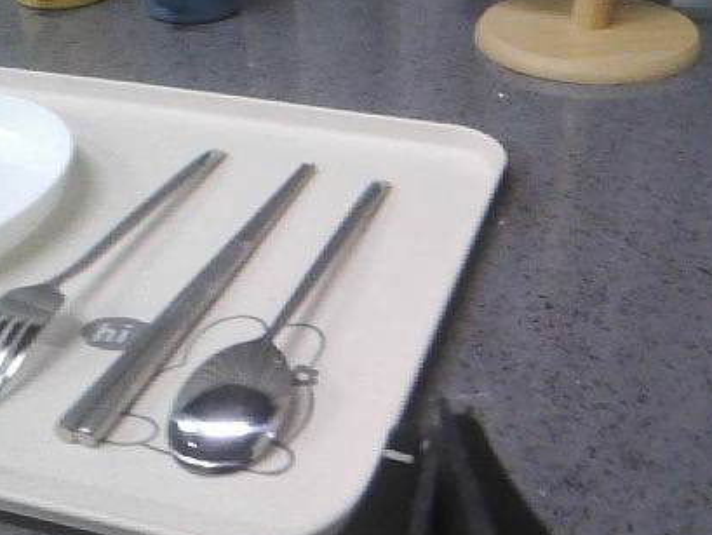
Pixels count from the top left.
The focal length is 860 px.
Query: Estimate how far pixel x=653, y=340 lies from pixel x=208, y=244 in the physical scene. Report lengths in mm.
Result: 187mm
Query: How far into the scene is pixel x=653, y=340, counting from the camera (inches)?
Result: 12.2in
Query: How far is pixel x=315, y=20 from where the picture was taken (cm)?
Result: 61.5cm
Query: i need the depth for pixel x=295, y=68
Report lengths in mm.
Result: 541mm
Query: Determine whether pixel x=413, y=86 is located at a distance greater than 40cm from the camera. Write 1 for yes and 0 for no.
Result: 1
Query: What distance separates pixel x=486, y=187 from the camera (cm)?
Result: 40.3cm
